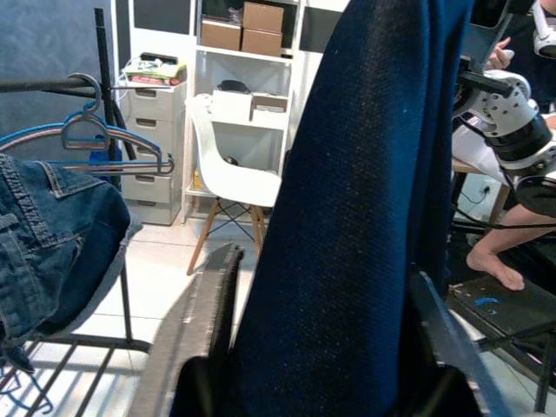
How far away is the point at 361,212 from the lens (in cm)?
6.7

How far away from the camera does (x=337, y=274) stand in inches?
2.57

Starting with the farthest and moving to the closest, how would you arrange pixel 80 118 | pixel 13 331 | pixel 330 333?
1. pixel 80 118
2. pixel 13 331
3. pixel 330 333

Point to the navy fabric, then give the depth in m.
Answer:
[365,218], 0.066 m

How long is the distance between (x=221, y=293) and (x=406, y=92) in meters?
0.057

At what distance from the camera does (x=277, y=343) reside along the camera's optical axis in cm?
6.8

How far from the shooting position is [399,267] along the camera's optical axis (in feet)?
0.220

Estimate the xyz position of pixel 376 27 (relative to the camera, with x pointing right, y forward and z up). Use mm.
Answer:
(20, 73, 37)

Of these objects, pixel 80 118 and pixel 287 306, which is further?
pixel 80 118

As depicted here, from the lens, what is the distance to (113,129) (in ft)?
2.289

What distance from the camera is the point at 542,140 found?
37.6 centimetres

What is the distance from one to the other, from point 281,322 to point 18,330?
48.8 centimetres

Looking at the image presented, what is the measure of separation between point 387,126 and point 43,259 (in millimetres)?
490

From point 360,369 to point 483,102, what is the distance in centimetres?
37.6

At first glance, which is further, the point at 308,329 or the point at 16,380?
the point at 16,380

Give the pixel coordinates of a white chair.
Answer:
(230, 174)

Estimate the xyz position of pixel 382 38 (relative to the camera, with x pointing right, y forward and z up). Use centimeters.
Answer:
(2.1, 7.2, 3.5)

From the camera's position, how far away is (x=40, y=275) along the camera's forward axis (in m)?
0.432

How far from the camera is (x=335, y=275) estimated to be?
65 mm
